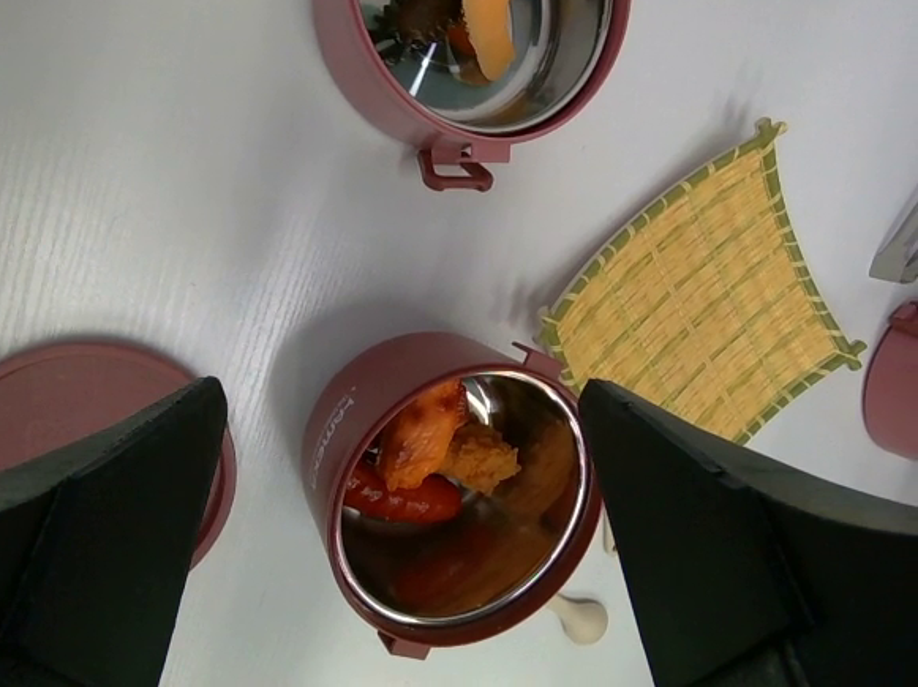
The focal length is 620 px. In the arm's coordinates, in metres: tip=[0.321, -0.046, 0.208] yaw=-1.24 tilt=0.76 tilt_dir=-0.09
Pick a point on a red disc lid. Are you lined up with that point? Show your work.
Red disc lid: at (52, 395)
Spot straight below the gripper: (275, 285)
Error right in the picture: about -0.109 m
Error up in the picture: about -0.049 m
Picture right, in the arm's axes = (cos(yaw), sin(yaw)) = (cos(-1.24), sin(-1.24)) = (0.325, -0.946)
Picture up, in the arm's axes = (-sin(yaw), cos(yaw)) = (0.946, 0.325)
Move = error right * picture right + error up * picture up = -0.109 * (0.325, -0.946) + (-0.049) * (0.946, 0.325) = (-0.082, 0.087) m
Goal = tip + move = (0.321, -0.046) + (-0.082, 0.087) = (0.239, 0.041) m
Distance to move = sqrt((-0.082)^2 + 0.087^2) = 0.120 m
Lined up (within 0.02 m)? 0.120 >= 0.02, so no
